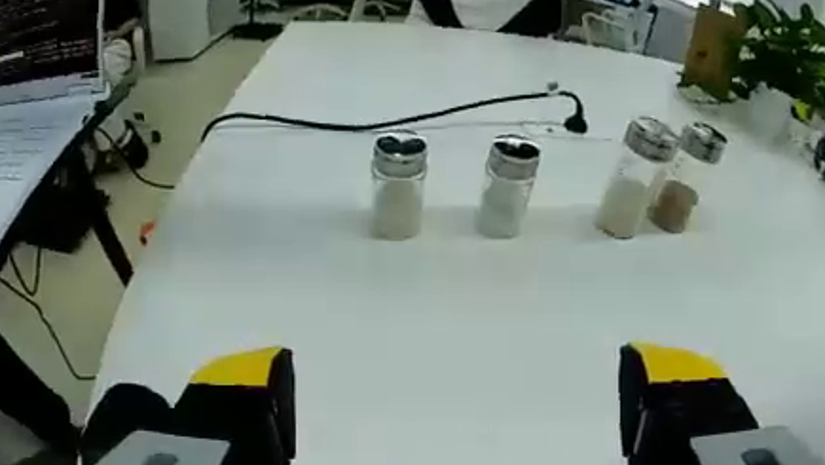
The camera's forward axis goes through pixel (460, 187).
Prompt: What is the position of the potted plant in mm, measured from the camera along the axes x right, y down, z forward?
Response: [802, -287, 688]

Prompt: Report the vector from the camera to the jar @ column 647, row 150 as three numbers in mm, with axes x right, y down, z forward.
Response: [176, -24, 347]

Prompt: Output the position of the small seasoning bottle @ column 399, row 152 relative to the camera: x, y, z in mm, axes x right, y down, z forward.
Response: [-49, -19, 313]

